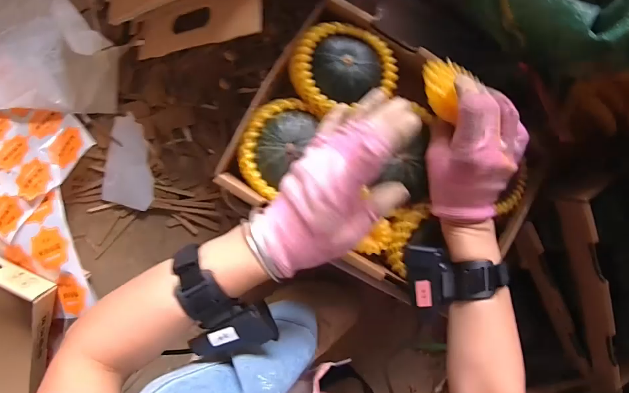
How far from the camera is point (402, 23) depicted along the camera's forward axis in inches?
18.28

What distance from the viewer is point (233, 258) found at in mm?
311

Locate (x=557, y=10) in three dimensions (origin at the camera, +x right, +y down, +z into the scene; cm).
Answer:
(22.2, -16.6, 29.1)

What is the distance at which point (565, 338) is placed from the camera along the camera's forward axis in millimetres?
482

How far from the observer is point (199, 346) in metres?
0.325

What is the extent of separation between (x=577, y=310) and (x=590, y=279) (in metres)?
0.079

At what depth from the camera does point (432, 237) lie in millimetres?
400

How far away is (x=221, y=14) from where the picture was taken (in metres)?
0.377

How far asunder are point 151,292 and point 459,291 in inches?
10.48

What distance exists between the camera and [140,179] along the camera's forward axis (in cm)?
51.4

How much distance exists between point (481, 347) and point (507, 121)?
198 millimetres

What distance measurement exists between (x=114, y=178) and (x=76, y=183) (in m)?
0.066

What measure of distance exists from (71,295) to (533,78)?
615mm

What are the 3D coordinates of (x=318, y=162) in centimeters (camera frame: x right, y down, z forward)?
(0.3, -2.6, 31.4)

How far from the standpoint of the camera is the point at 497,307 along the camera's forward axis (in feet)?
1.092

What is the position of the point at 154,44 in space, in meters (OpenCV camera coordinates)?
(-0.195, -0.189, 0.452)

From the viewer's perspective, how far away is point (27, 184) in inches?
17.11
